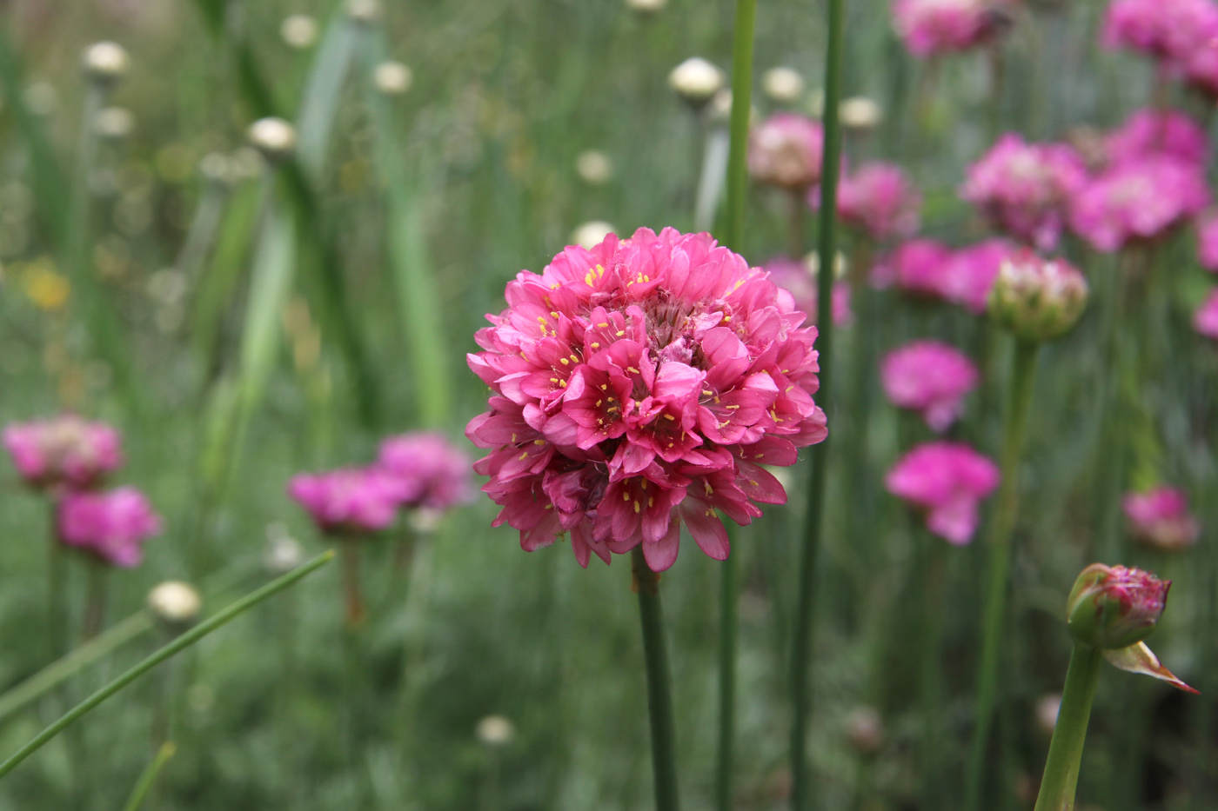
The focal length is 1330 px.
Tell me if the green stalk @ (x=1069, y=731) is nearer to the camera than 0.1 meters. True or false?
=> False.
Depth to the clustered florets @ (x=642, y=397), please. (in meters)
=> 0.152
